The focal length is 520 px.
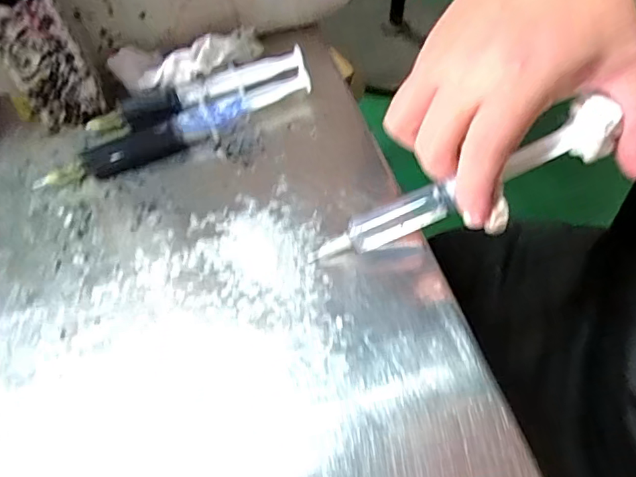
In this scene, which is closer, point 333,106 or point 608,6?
point 608,6

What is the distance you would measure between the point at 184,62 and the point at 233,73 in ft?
0.102

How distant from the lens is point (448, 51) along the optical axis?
255 mm

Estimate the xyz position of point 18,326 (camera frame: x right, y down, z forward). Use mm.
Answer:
(-160, 47, 282)

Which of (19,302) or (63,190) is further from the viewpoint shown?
(63,190)

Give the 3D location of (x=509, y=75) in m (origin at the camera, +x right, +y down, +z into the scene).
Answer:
(0.084, -0.071, 0.231)

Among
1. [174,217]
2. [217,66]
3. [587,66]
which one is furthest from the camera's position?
[217,66]

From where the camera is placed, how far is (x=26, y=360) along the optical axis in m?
0.275

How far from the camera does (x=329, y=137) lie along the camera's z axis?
340 millimetres

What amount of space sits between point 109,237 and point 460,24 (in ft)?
0.723

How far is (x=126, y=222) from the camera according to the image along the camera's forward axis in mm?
308

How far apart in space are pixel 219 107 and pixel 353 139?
0.087m

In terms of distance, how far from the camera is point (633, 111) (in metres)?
0.238

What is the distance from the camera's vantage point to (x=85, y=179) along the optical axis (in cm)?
32.2

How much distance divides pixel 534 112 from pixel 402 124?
67 mm

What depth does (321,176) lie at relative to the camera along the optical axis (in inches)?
12.81

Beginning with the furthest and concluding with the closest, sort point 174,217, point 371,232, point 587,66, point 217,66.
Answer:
1. point 217,66
2. point 174,217
3. point 371,232
4. point 587,66

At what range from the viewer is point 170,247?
11.76 inches

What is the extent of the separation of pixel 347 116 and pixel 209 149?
9.1cm

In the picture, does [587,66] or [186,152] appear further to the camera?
[186,152]

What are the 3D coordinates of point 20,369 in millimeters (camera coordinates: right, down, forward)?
(-155, 69, 274)

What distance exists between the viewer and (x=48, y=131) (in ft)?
1.118

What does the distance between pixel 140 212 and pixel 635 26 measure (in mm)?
268
